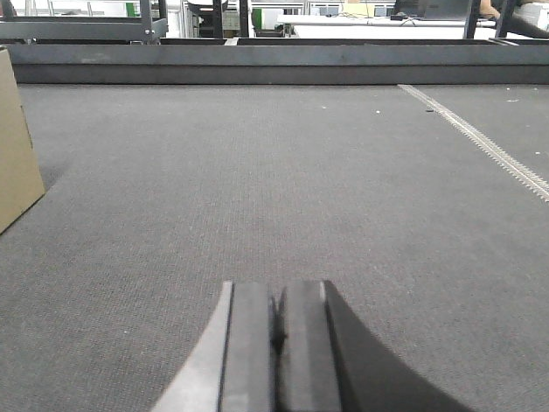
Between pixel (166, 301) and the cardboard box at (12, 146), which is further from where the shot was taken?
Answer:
cardboard box at (12, 146)
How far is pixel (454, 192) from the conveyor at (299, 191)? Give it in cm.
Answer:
17.0
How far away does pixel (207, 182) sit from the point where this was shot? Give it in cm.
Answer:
49.9
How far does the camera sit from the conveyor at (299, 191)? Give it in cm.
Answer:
47.8
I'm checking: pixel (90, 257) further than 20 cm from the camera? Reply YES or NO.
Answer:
YES
